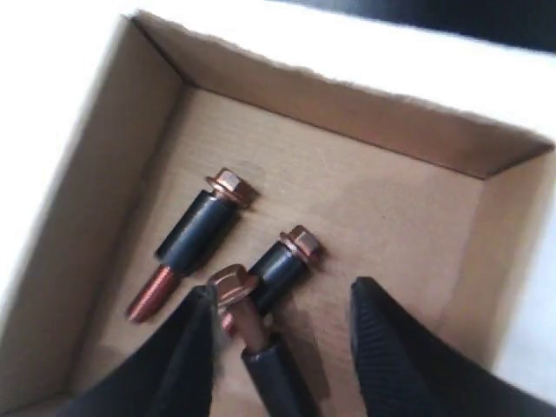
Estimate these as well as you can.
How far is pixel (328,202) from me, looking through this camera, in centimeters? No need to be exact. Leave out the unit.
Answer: 18
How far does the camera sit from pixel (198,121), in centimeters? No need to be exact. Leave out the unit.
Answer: 19
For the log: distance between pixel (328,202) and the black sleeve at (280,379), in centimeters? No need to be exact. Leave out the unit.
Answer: 7
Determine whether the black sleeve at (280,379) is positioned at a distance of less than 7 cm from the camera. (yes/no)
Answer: no
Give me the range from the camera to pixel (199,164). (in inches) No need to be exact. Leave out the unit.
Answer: 7
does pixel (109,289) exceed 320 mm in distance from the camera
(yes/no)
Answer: no
